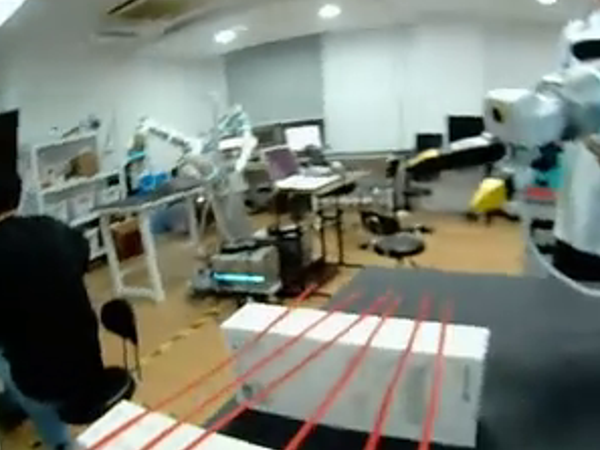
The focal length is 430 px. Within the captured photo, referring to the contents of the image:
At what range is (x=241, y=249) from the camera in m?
2.943

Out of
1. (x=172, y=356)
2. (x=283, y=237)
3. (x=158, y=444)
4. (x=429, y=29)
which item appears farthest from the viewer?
(x=429, y=29)

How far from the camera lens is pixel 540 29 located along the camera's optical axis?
4.025 meters

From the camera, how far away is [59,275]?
47.37 inches

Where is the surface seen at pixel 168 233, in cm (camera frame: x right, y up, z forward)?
(-172.9, -6.2, 547.5)

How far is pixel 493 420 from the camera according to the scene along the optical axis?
0.391 meters

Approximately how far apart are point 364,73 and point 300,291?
11.418 ft

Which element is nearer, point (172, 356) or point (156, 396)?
point (156, 396)

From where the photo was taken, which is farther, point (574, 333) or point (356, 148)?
point (356, 148)

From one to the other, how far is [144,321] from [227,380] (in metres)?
1.104

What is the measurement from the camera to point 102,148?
4.673 metres

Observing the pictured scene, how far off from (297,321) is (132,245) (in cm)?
464.1

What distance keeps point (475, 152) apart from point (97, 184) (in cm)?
481.9

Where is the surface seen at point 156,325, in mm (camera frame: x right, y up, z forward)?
(-967, -636, 2687)

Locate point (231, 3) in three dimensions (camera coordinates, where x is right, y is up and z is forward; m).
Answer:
(-0.769, 2.352, 4.035)

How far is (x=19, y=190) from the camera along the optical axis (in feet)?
4.126

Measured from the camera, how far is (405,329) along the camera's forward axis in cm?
40.4

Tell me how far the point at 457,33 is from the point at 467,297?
4783 mm

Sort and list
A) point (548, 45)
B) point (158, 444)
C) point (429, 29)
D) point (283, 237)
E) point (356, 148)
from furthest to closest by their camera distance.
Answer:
point (356, 148) > point (429, 29) > point (548, 45) > point (283, 237) > point (158, 444)

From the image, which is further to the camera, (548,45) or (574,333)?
(548,45)

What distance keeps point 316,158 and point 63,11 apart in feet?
9.928

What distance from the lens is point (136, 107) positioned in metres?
5.097

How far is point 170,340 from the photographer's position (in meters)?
2.462
